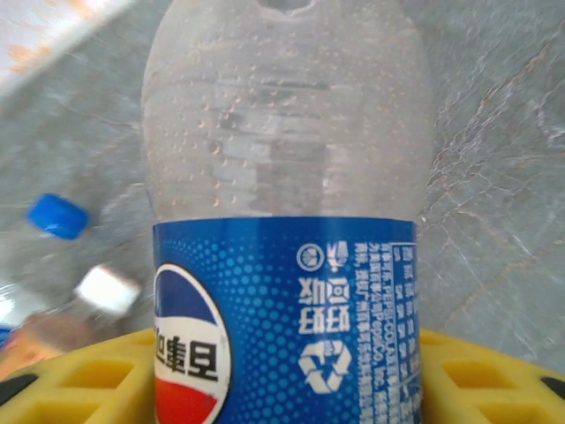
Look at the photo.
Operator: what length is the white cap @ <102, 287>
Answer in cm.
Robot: Roughly 3.0 cm at its longest.
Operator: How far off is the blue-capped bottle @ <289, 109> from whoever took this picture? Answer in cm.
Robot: It's 6.5 cm away.
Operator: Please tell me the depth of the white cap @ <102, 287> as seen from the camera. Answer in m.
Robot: Roughly 0.188 m.
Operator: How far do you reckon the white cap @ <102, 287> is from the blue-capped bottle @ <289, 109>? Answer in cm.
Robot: My estimate is 17.1 cm.
